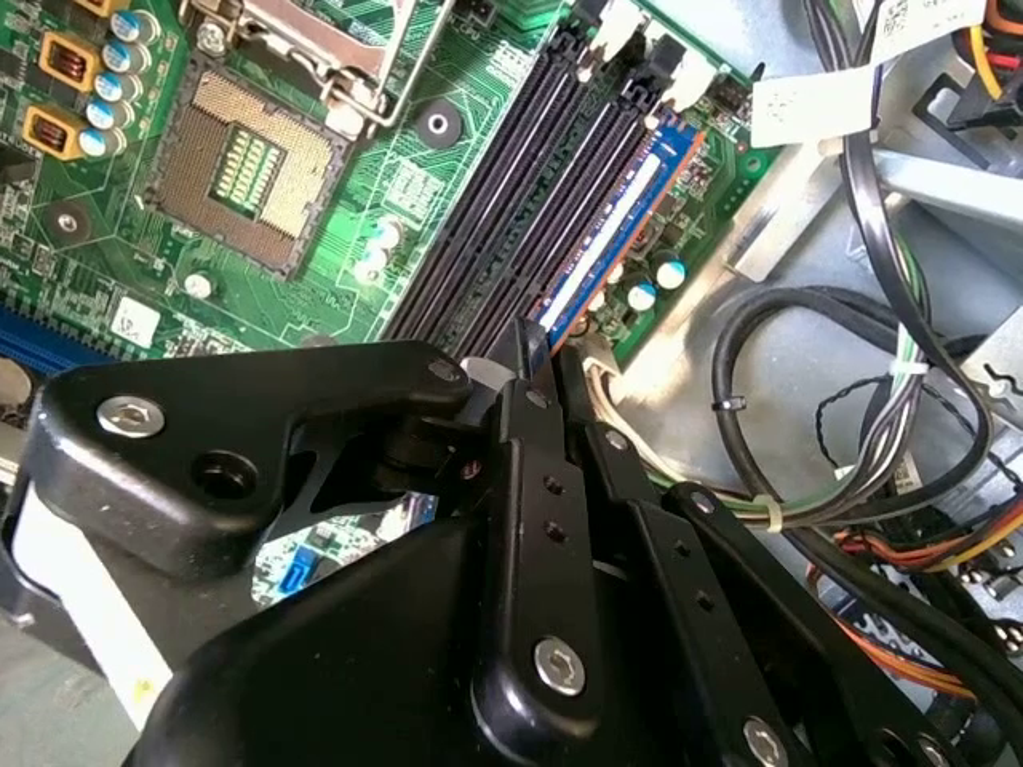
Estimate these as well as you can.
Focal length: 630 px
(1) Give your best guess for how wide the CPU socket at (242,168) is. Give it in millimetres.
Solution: 42 mm.
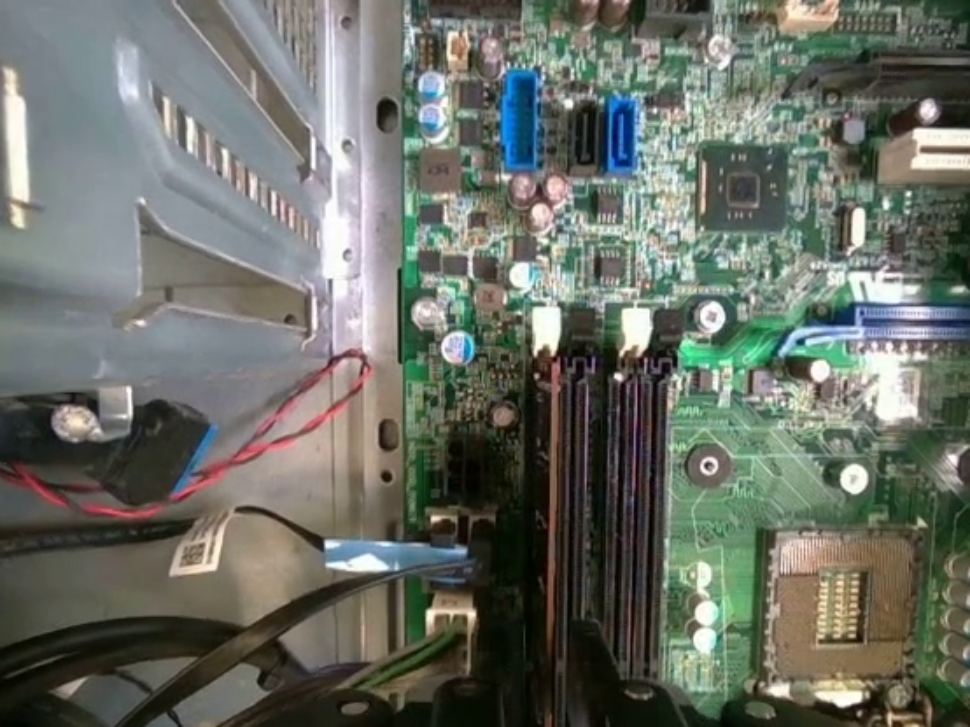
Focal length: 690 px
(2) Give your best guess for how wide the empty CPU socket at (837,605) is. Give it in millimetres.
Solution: 41 mm.
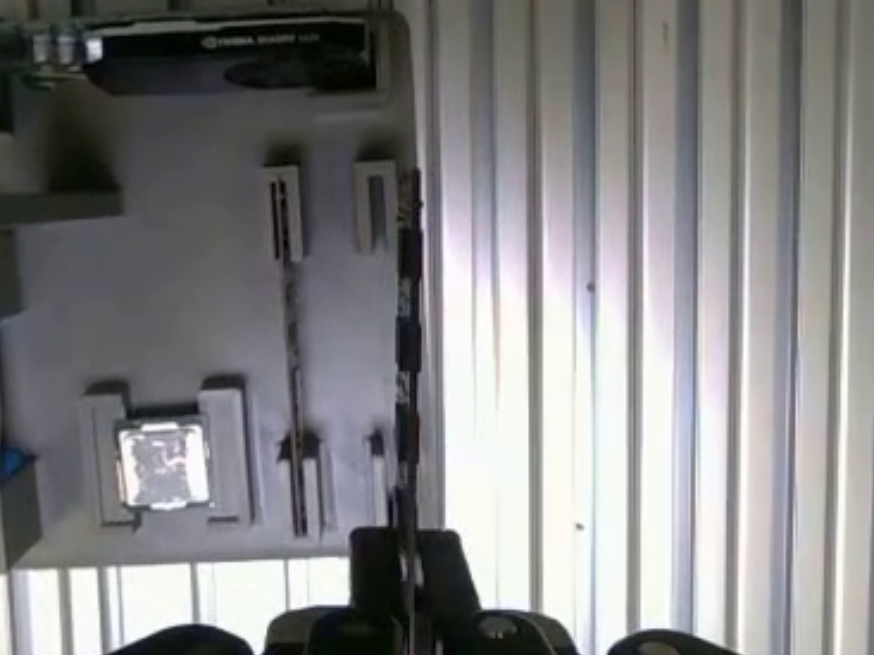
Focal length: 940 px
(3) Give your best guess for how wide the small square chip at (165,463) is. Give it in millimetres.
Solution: 36 mm.
